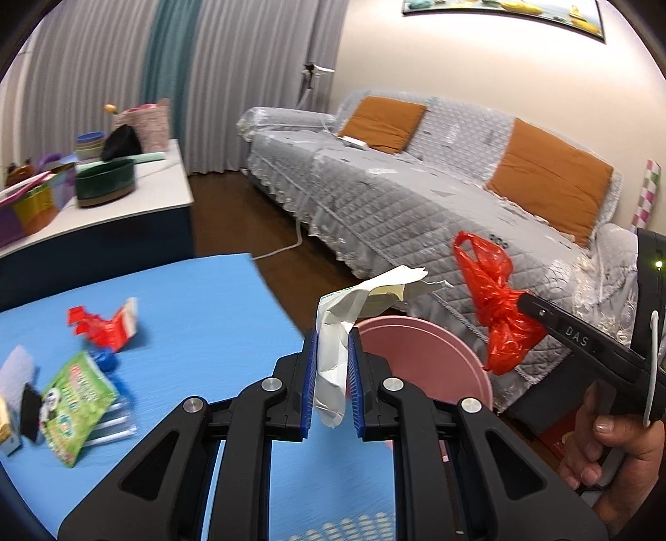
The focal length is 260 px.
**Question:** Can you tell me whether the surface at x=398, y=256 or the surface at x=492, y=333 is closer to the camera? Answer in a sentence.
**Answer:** The surface at x=492, y=333 is closer to the camera.

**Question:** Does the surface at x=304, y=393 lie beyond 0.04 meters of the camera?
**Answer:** yep

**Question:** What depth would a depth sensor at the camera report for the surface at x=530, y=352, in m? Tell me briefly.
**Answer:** Depth: 0.417 meters.

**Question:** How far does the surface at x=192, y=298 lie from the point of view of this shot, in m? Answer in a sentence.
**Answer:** The surface at x=192, y=298 sits about 0.316 meters away.

